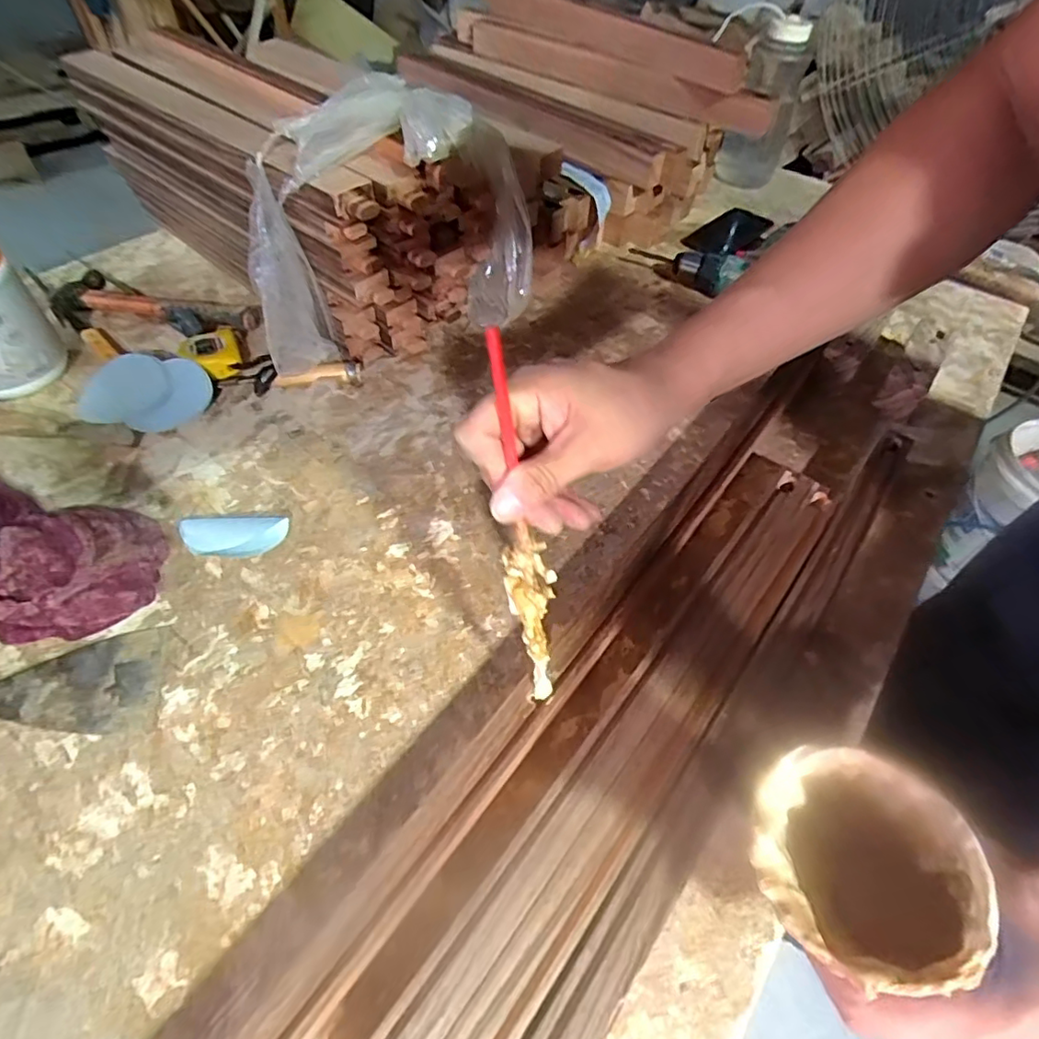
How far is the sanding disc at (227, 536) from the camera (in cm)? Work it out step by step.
Edge pixels: (179, 535), (289, 531)
Actual size parallel to the image plane: about 10.0 cm
Size in the image = sqrt((289 - 179)^2 + (535 - 531)^2) = 110 px
Focal length: about 570 px
Distance from the camera = focal length * actual size / size in the image = 570 * 10.0 / 110 = 51.8 cm
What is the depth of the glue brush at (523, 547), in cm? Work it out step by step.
Edge pixels: (499, 330), (525, 651)
Actual size parallel to the image plane: about 19.8 cm
Size in the image = sqrt((525 - 499)^2 + (651 - 330)^2) = 322 px
Distance from the camera = focal length * actual size / size in the image = 570 * 19.8 / 322 = 35.0 cm
